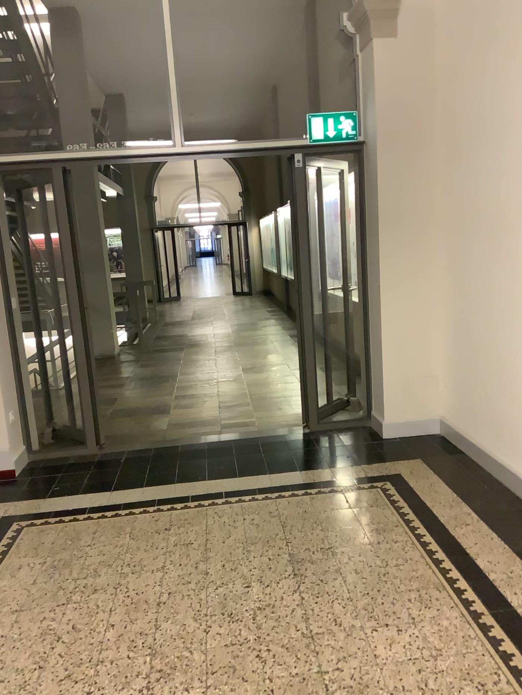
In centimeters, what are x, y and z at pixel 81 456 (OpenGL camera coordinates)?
(-133, -81, -440)

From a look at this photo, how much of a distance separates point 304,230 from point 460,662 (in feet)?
10.4

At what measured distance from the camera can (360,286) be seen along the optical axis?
186 inches

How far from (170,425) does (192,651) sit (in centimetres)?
279

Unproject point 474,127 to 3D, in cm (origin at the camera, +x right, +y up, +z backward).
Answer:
(126, 130, -347)

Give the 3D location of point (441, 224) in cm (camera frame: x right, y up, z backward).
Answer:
(125, 85, -410)

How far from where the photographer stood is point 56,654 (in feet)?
7.40

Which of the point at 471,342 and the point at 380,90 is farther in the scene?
the point at 380,90

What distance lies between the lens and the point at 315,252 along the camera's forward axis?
14.8 ft

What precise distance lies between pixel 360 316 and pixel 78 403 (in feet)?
7.92

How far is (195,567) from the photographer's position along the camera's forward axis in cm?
279

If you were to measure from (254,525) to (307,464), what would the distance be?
0.91 metres

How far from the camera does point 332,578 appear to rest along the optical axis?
8.59 feet

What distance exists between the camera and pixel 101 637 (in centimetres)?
233

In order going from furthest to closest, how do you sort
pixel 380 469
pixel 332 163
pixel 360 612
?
1. pixel 332 163
2. pixel 380 469
3. pixel 360 612

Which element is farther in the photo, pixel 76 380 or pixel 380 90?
pixel 76 380

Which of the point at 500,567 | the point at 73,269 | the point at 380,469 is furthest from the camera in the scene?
the point at 73,269

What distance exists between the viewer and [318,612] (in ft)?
7.84

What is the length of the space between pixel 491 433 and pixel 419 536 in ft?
3.15

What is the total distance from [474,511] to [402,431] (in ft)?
4.32

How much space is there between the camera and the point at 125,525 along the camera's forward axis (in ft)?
10.7

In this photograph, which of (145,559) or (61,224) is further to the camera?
(61,224)

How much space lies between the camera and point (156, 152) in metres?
4.23
